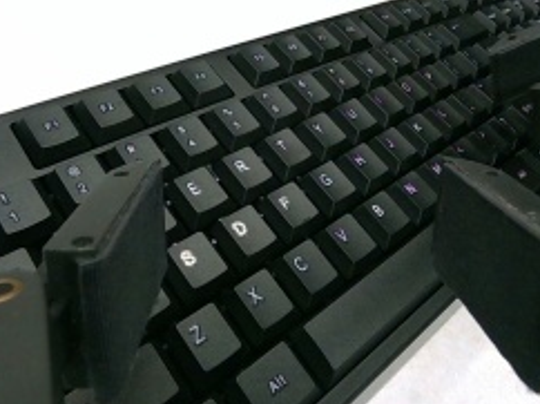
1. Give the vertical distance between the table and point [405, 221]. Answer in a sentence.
It's 2.0 centimetres up.
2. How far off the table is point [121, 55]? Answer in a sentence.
Its height is 0.0 centimetres.
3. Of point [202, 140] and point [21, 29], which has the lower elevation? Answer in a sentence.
It's point [21, 29].
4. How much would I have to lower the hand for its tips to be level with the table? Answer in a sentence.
The drop is 5.8 centimetres.
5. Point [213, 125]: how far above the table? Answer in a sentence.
Its height is 2.0 centimetres.
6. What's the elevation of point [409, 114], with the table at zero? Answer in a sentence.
It's 1.8 centimetres up.
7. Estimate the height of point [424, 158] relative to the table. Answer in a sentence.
Its height is 1.7 centimetres.
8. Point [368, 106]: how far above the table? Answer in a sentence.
Its height is 1.9 centimetres.
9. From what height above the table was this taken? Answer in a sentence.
It's 14.3 centimetres up.
